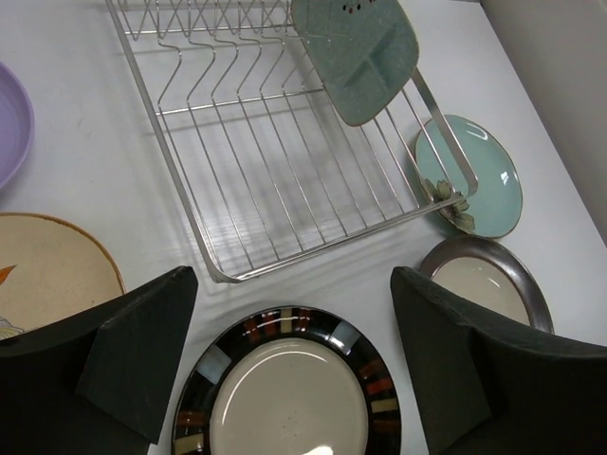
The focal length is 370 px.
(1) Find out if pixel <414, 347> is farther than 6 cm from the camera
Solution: yes
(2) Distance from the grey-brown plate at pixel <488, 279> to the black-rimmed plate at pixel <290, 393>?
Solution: approx 30.8 cm
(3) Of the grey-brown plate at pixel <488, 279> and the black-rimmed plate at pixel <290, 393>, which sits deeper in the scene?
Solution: The grey-brown plate is the farther one.
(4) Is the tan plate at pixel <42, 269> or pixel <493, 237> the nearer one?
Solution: The nearer one is the tan plate at pixel <42, 269>.
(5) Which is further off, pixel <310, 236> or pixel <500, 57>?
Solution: Pixel <500, 57>, by depth.
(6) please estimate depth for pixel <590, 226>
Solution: Looks like 64.2 cm.
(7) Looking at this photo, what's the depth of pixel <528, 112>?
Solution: Maybe 68.4 cm.
